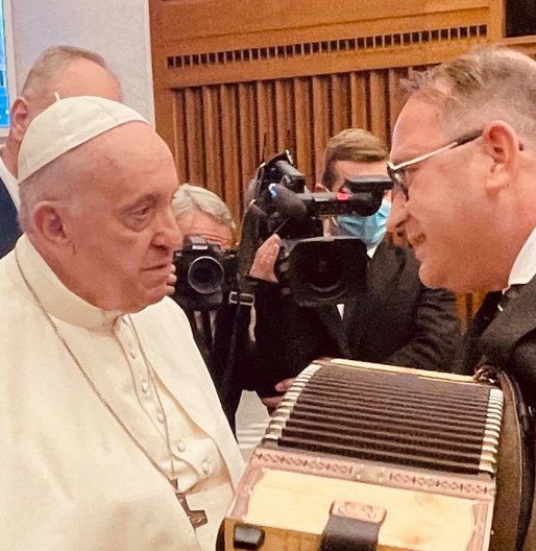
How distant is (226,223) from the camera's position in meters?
3.20

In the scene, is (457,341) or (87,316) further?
(457,341)

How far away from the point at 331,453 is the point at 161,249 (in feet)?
2.64

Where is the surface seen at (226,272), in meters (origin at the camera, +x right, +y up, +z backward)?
(-0.11, 0.01, -2.55)

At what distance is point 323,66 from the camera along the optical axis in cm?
488

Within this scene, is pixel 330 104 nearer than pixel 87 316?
No

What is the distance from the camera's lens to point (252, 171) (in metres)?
5.07

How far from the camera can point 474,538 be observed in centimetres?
116

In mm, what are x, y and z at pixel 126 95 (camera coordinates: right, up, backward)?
(-738, 939, -5143)

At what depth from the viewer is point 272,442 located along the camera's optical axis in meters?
1.36

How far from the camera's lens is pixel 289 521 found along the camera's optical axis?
4.01ft

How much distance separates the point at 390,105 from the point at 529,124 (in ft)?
10.4

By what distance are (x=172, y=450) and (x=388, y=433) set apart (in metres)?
0.80

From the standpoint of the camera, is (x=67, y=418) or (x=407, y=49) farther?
(x=407, y=49)

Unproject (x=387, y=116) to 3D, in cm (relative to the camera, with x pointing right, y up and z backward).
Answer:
(58, 78, -479)

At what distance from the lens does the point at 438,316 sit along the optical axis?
9.92 ft

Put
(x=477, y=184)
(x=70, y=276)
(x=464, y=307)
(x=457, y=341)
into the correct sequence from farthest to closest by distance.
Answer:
(x=464, y=307) > (x=457, y=341) > (x=70, y=276) > (x=477, y=184)

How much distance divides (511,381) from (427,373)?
1.00 ft

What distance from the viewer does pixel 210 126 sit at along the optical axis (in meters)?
5.11

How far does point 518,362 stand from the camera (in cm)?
138

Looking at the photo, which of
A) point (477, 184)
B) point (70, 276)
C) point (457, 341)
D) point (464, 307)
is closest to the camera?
point (477, 184)

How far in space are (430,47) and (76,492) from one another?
341cm

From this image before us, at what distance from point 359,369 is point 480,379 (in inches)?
8.0
